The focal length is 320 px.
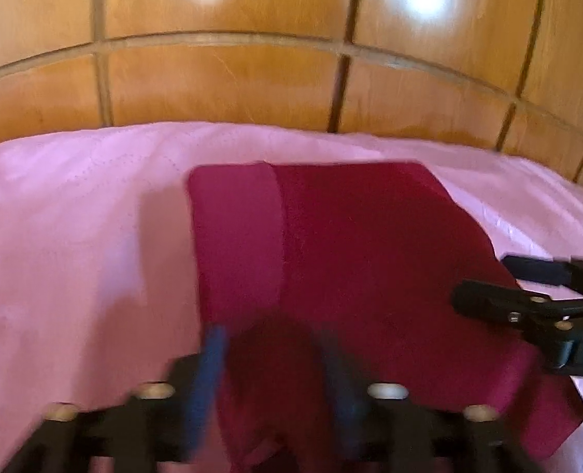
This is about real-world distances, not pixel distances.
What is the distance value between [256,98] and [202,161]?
198 mm

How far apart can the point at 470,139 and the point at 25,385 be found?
754mm

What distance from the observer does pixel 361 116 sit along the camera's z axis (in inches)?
20.58

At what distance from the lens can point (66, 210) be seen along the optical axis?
25.5 centimetres

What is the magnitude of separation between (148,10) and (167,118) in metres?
0.18

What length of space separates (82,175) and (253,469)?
339 mm

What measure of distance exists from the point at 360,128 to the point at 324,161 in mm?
206

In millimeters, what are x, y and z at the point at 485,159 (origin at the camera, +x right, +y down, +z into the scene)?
(372, -150, 518)

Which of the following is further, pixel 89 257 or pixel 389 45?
pixel 389 45

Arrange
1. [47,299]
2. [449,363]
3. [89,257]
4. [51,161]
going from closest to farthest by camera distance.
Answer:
[449,363]
[47,299]
[89,257]
[51,161]

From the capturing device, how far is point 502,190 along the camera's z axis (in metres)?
0.42

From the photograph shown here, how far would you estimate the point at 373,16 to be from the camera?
0.40 meters

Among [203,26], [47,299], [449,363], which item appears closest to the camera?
[449,363]

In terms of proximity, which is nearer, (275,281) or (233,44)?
(275,281)

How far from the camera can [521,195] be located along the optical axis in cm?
43.3

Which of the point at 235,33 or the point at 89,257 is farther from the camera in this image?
the point at 235,33

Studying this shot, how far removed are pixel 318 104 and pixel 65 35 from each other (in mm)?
439

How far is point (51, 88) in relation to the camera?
375mm

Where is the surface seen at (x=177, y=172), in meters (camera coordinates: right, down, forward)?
(-0.119, -0.069, 0.318)

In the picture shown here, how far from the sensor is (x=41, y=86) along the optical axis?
366mm

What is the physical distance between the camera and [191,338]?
0.18 meters

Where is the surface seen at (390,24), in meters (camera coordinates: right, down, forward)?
(0.163, -0.342, 0.414)

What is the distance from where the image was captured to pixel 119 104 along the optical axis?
431 millimetres
